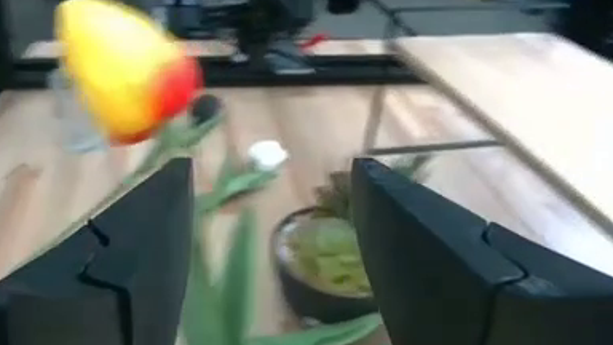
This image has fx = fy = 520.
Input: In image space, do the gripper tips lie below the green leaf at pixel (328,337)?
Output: No.
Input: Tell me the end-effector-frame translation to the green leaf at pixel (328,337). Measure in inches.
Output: About 2.1 inches to the right, 8.9 inches down and 7.2 inches forward.
